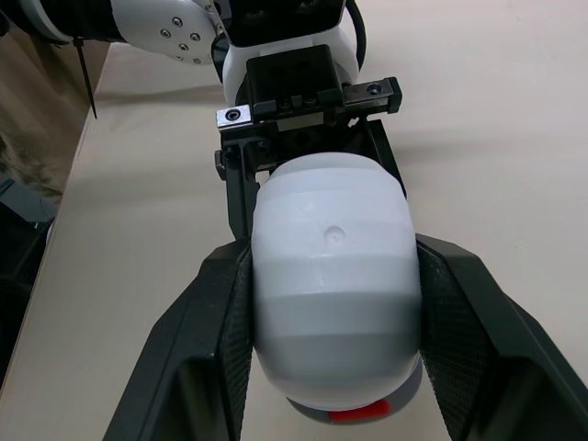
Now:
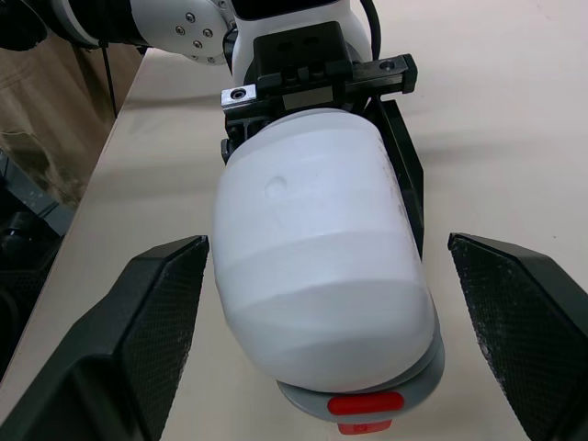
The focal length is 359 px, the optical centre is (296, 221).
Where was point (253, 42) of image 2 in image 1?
[246, 63]
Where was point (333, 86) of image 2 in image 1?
[324, 112]
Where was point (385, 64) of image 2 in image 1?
[372, 87]
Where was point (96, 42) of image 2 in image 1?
[68, 40]
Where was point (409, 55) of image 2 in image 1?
[394, 78]
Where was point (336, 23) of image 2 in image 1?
[326, 47]
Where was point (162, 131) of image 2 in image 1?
[142, 129]
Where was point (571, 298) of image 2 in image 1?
on the gripper
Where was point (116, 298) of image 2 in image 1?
on the gripper
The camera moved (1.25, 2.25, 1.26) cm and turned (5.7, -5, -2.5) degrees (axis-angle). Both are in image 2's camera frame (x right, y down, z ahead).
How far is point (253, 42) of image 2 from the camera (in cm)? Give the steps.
Match in image 1: (246, 63)
Lens distortion: small
Without the rotation = (246, 63) rotated by (-5.7, 5, 2.5) degrees = (285, 104)
Shift in y = 104 - 42 = 62 px
Pixels from centre = 104 - 221 = -117 px
Depth = (focal length * move down - pixels from centre * move ahead) / shift = (359 * 2.25 - (-117) * 1.26) / 62 = (807.75 - (-147.42)) / 62 = 955.17 / 62 = 15.4 cm
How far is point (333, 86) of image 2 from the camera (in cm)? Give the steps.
Match in image 1: (324, 112)
Lens distortion: small
Without the rotation = (324, 112) rotated by (-5.7, 5, 2.5) degrees = (359, 151)
Shift in y = 151 - 86 = 65 px
Pixels from centre = 151 - 221 = -70 px
Depth = (focal length * move down - pixels from centre * move ahead) / shift = (359 * 2.25 - (-70) * 1.26) / 65 = (807.75 - (-88.2)) / 65 = 895.95 / 65 = 13.8 cm
